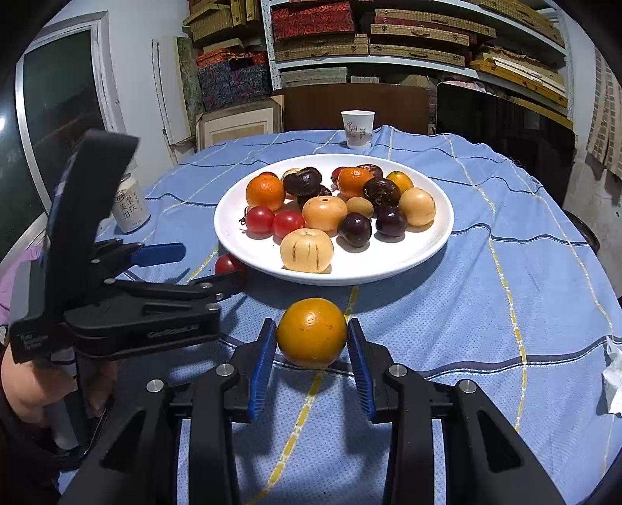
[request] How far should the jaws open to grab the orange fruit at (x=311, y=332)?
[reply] approx. 1.3 inches
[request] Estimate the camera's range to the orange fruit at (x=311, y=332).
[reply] approx. 4.3 inches
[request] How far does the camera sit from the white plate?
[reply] approx. 8.2 inches
